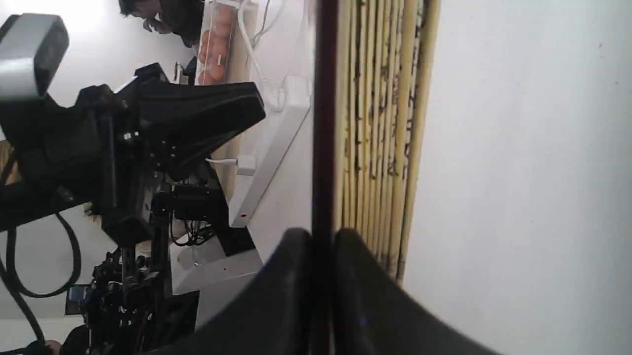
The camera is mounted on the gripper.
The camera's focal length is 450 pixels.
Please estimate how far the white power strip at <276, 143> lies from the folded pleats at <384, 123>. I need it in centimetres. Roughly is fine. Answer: 57 cm
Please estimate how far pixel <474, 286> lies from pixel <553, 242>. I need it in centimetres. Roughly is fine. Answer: 7 cm
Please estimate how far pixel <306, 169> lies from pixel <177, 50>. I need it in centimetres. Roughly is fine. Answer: 345 cm
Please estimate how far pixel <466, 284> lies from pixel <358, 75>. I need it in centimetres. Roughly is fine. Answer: 23 cm
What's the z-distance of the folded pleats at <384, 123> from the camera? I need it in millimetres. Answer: 115 mm
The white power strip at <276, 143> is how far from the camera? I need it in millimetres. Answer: 680 mm
